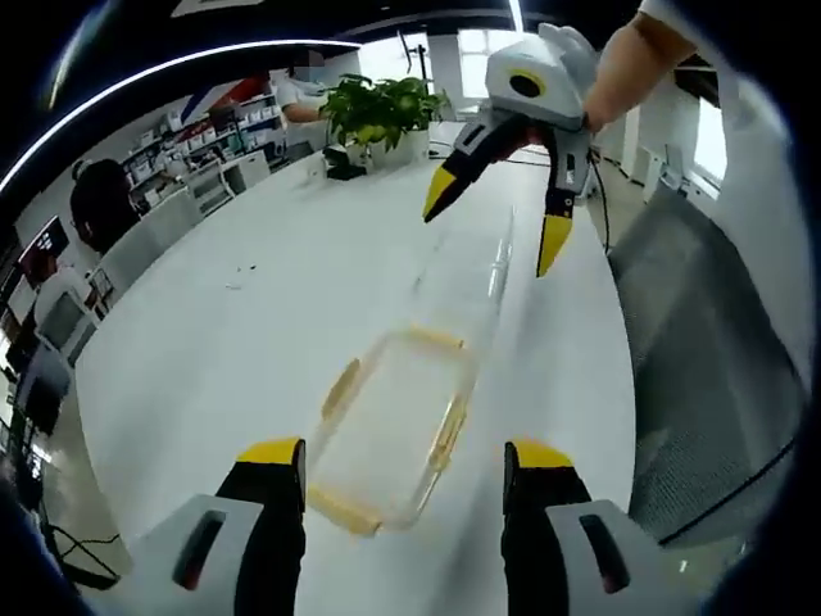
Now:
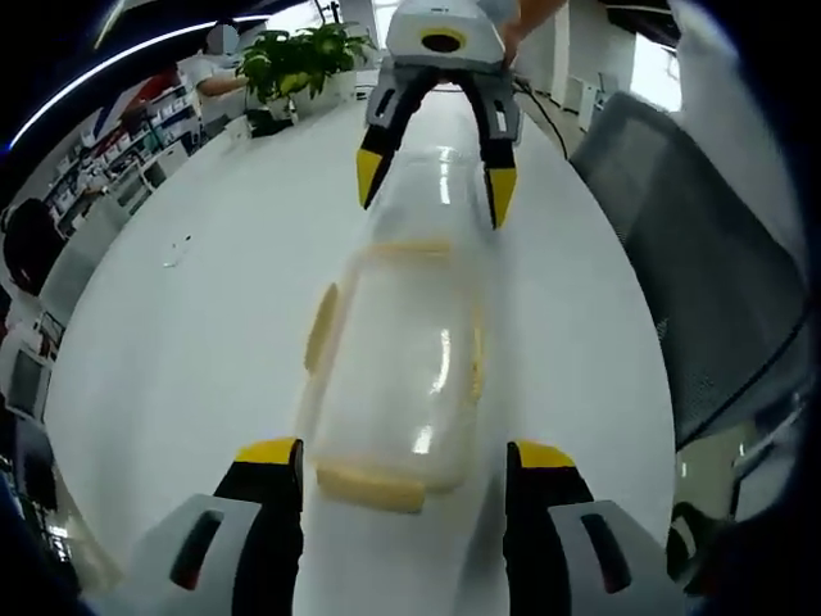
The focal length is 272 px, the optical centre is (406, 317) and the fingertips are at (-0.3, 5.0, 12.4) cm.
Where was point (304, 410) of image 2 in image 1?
[313, 443]
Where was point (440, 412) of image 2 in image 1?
[412, 471]
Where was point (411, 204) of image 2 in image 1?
[448, 292]
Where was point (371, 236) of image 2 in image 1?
[409, 310]
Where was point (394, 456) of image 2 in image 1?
[367, 494]
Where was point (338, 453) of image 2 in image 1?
[328, 482]
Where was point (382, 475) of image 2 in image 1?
[353, 505]
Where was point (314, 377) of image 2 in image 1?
[326, 422]
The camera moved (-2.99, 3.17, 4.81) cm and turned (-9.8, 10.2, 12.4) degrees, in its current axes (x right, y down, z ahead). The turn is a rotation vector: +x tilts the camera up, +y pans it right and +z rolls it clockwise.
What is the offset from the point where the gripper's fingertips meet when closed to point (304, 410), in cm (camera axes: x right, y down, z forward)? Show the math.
In image 1: (313, 443)
Lens distortion: significant, but it mostly cancels in the depth
Without the rotation = (313, 443) rotated by (9.8, -10.2, -12.4) degrees = (289, 419)
Parallax in x = 289 - 304 = -15 px
Pixels from centre = 289 - 406 = -117 px
Depth = (focal length × move right - pixels from centre × move ahead) / parallax = (272 × (-2.99) - (-117) × 4.81) / (-15) = (-813.28 - (-562.77)) / (-15) = -250.51 / (-15) = 16.7 cm
Right of the camera ≈ -6.9 cm
Down from the camera ≈ 6.2 cm
Offset = (right, down, depth) - fingertips = (-6.9, 6.2, 16.7) - (-0.3, 5.0, 12.4) = (-6.6, 1.2, 4.3) cm
Between the fingers? no
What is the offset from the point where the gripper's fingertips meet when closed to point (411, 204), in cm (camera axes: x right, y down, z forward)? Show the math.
In image 1: (448, 292)
Lens distortion: too large to triangulate
Depth by eye ≈ 27.3 cm
Right of the camera ≈ 0.5 cm
Down from the camera ≈ -12.1 cm
Offset = (right, down, depth) - fingertips = (0.5, -12.1, 27.3) - (-0.3, 5.0, 12.4) = (0.8, -17.1, 14.9) cm
Between the fingers? no
